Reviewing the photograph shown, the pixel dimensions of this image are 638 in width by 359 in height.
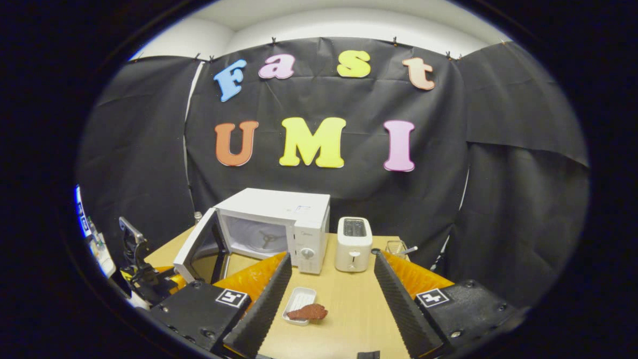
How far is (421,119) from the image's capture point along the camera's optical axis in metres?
0.780

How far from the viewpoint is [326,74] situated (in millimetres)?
847

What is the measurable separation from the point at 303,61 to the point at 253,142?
0.660 metres

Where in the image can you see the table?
(352, 319)

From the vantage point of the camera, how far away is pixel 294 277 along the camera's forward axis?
20.64 inches

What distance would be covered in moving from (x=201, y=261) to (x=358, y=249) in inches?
21.19

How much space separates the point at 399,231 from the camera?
91.9cm

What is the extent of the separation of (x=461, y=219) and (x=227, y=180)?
58.96 inches

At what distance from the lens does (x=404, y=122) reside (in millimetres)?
813

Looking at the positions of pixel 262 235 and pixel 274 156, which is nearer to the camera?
pixel 262 235

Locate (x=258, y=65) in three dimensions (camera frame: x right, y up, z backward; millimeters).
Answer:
(-403, 842, -835)

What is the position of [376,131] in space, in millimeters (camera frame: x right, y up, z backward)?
(306, 298, -864)

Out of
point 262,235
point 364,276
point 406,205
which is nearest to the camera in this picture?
point 364,276

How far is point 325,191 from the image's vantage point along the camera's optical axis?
3.139 feet

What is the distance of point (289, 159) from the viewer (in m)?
0.943

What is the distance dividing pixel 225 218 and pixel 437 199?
3.572ft

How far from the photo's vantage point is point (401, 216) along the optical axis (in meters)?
0.902
